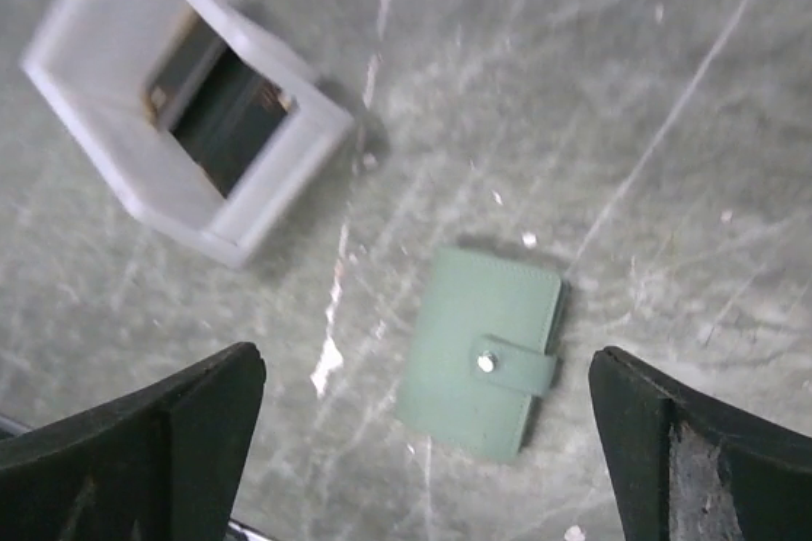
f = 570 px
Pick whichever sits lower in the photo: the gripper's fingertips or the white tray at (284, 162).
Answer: the gripper's fingertips
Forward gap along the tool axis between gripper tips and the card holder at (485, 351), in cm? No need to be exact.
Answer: 8
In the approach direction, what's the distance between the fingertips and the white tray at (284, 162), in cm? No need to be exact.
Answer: 18
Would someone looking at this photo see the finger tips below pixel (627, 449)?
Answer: no
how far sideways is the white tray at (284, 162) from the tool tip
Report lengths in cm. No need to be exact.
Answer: 9 to the left
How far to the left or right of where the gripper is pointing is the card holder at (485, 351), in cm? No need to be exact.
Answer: 2 to the right
